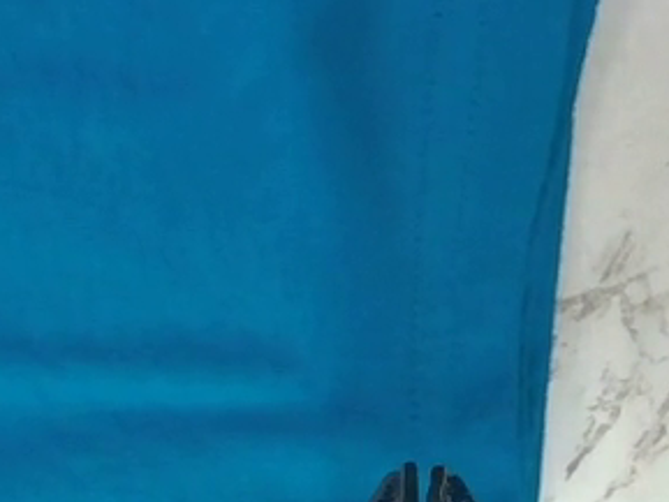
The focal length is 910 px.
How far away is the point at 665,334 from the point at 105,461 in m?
0.110

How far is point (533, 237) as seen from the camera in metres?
0.162

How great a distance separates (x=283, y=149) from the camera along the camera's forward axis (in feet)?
0.492

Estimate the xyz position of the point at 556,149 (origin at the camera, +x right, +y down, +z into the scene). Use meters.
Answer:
(0.038, -0.017, 0.156)

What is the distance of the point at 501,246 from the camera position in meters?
0.161

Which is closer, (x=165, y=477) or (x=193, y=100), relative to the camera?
(x=193, y=100)

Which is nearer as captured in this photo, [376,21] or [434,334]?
[376,21]

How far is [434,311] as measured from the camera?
16.3cm

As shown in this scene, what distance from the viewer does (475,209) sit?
15.8cm

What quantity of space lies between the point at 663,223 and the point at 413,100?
5.5 cm

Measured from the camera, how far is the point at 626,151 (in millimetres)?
162

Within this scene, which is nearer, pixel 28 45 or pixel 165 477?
pixel 28 45

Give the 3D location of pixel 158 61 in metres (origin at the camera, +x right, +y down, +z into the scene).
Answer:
(-0.026, -0.028, 0.144)

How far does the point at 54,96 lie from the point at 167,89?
0.017 m

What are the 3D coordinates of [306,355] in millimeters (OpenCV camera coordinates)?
(-5, 19, 163)

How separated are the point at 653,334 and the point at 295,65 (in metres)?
0.088

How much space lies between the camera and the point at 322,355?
16.3 centimetres

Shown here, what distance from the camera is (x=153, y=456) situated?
0.167 m

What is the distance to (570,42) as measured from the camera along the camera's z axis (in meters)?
0.150

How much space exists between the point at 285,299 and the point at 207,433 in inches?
1.18

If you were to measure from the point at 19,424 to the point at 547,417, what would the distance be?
3.92 inches
